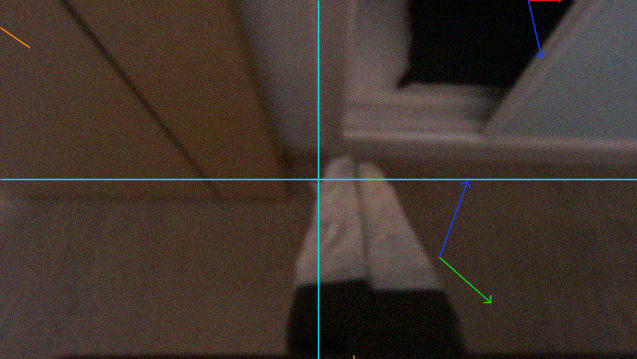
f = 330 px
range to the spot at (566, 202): 74cm
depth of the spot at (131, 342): 65cm
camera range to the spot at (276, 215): 75cm
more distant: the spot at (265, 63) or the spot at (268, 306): the spot at (268, 306)
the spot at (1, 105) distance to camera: 44cm
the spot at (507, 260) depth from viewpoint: 69cm
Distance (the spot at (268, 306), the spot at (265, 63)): 47cm
